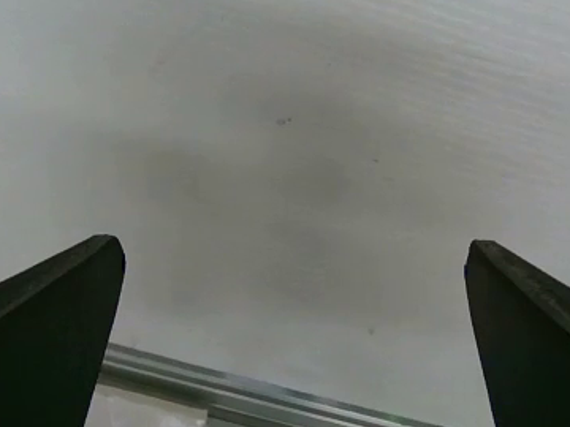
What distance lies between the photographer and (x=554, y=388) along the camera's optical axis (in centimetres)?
9.3

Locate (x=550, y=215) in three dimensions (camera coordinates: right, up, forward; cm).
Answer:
(10.4, -0.1, 24.0)

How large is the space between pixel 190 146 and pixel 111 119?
0.033m

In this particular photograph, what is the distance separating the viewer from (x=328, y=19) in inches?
8.52

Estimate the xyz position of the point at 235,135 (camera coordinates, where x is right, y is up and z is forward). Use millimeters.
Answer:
(-19, 31, 244)

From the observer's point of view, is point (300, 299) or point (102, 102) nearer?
point (102, 102)

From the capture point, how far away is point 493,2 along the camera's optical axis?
205 millimetres

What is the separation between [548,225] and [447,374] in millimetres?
87

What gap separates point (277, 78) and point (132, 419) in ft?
0.641

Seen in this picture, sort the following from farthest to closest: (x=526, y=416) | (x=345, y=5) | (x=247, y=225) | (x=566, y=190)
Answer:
(x=247, y=225) → (x=566, y=190) → (x=345, y=5) → (x=526, y=416)

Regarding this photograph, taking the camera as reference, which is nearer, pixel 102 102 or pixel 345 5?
pixel 345 5

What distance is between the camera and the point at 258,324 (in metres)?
0.288

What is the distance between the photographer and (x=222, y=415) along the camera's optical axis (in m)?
0.322

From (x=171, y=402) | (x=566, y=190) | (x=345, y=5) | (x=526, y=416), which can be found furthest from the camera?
(x=171, y=402)

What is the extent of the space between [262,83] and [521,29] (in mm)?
94

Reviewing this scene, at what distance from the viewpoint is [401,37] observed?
0.706 ft

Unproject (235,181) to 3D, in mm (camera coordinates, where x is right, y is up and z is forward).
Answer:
(-20, 13, 253)

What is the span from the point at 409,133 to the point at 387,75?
2.4cm

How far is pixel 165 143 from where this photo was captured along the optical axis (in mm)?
250

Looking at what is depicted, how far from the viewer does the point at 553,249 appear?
0.808ft

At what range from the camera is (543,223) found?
242 mm

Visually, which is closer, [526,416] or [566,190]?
[526,416]

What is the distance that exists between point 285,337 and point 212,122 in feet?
0.352
